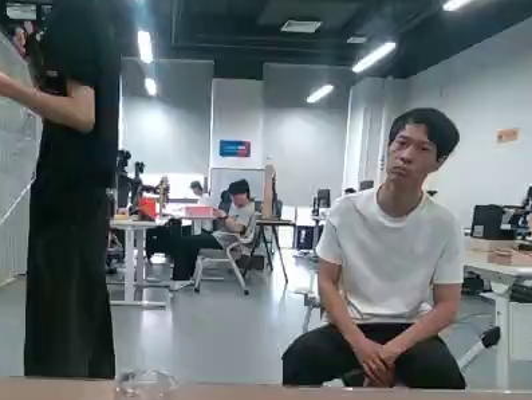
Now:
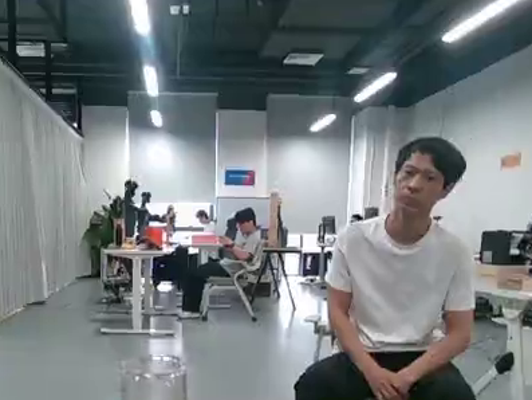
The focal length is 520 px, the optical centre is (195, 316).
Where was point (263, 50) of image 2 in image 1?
[260, 17]
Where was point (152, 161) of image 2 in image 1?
[145, 131]
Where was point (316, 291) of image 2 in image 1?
[310, 265]
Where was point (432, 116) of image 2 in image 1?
[431, 87]
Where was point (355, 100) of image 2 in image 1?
[354, 70]
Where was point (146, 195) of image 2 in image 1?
[140, 165]
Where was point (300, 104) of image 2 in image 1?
[297, 73]
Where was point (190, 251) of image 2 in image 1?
[184, 223]
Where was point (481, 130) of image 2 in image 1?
[480, 104]
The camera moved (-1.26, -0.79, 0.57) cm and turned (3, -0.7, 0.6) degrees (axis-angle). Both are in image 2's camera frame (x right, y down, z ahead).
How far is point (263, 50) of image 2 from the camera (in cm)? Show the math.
Same point in image 1: (260, 17)
Lens distortion: small
Without the rotation = (260, 17) rotated by (-3, 0.7, -0.6) degrees = (262, 51)
Disparity in x = 262 - 263 = -1 px, too small to triangulate
Depth ~ 621.9 cm
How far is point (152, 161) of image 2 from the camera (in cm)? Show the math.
Same point in image 1: (145, 131)
Lens distortion: small
Without the rotation = (145, 131) rotated by (-3, 0.7, -0.6) degrees = (150, 162)
Disparity in x = 150 - 152 = -2 px, too small to triangulate
Depth ~ 680.0 cm
